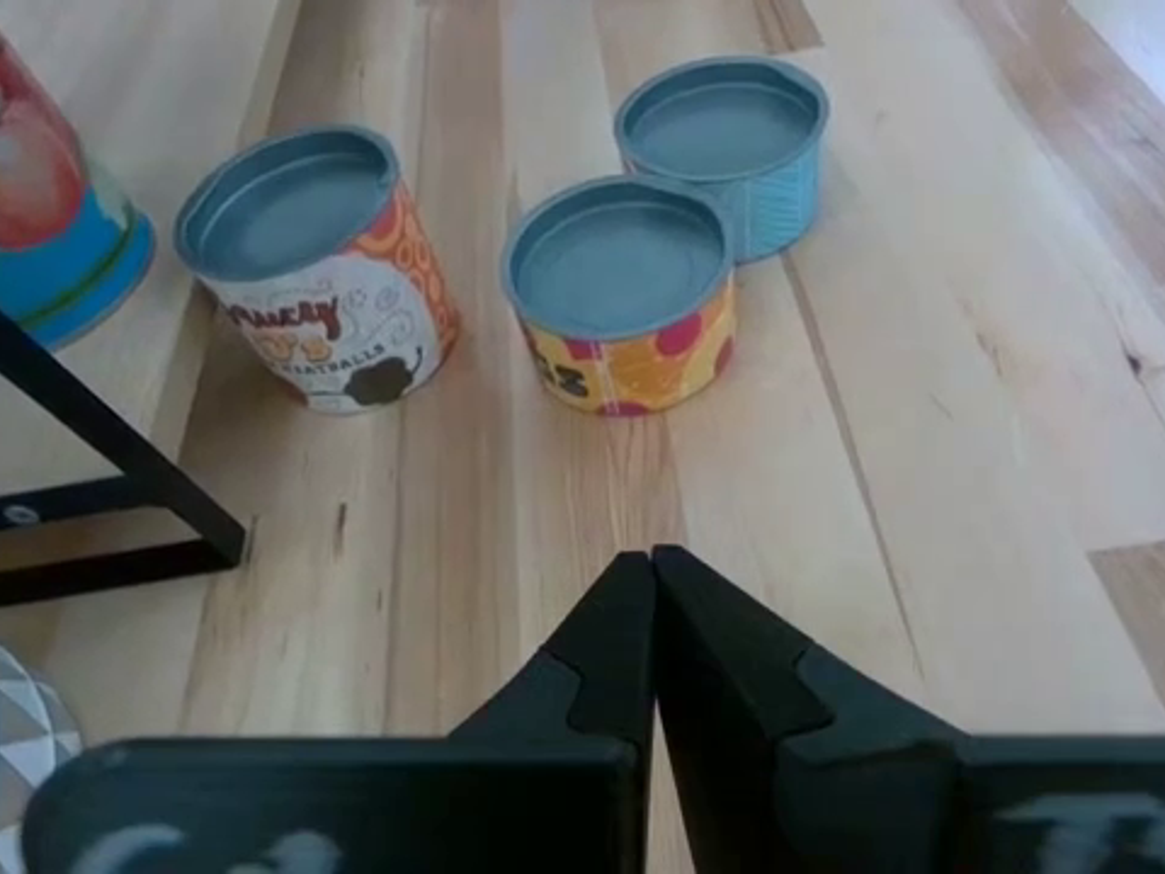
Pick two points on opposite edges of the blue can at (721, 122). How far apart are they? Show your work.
Actual size ≈ 6.7 cm
Endpoints: (662, 73), (816, 203)
Size in the image = √((816 - 662)² + (203 - 73)²) = 202 px
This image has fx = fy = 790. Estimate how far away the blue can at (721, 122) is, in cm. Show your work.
Depth = focal length · actual size / size in the image = 790 · 6.7 / 202 = 26.2 cm
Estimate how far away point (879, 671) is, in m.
0.171
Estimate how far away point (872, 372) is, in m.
0.217
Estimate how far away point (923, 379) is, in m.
0.212
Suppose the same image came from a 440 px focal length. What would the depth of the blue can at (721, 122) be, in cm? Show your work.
Depth = focal length · actual size / size in the image = 440 · 6.7 / 202 = 14.6 cm
